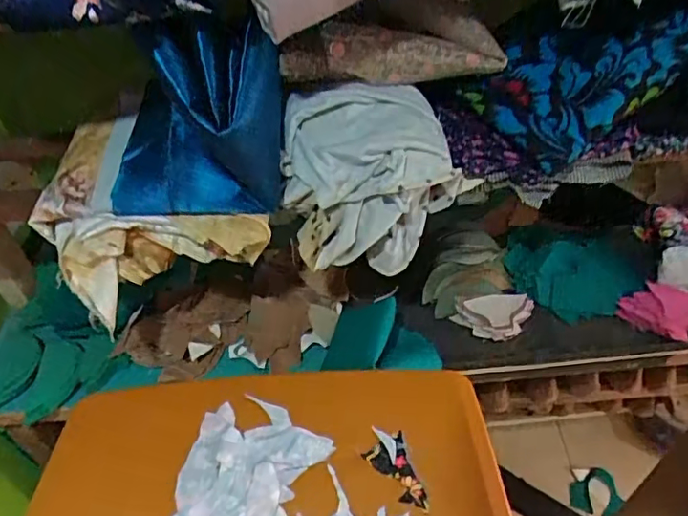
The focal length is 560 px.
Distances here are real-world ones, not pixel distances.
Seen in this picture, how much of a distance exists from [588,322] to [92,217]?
25.42 inches

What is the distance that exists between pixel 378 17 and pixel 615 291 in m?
0.500

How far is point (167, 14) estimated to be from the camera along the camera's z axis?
1.680 ft

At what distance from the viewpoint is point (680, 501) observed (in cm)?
31.9

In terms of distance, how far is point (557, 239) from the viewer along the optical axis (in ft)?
2.870

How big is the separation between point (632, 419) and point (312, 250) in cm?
85.8

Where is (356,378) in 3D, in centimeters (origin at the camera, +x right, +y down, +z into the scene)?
(1.5, 14.2, 65.5)

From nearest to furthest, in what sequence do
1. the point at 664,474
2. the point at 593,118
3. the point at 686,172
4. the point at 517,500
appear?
the point at 664,474
the point at 593,118
the point at 686,172
the point at 517,500

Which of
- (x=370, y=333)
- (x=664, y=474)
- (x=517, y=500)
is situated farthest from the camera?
(x=517, y=500)

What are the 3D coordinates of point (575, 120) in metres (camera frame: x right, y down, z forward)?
(0.236, -0.140, 0.567)

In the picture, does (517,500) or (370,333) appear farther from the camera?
(517,500)

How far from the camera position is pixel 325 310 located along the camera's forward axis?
2.674ft

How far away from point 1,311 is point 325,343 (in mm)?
556

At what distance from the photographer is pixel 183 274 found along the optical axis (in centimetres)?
85.8

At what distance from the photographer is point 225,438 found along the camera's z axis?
1.955 ft

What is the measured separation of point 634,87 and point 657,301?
34.4 centimetres

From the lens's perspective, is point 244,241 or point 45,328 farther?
point 45,328

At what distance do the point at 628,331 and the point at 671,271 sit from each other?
0.103 m

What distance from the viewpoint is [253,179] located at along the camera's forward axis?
0.578 m

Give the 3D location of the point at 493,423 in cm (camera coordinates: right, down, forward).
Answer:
(30.2, 33.5, 112.2)

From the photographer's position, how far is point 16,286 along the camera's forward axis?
0.869 m

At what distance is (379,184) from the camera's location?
1.882ft
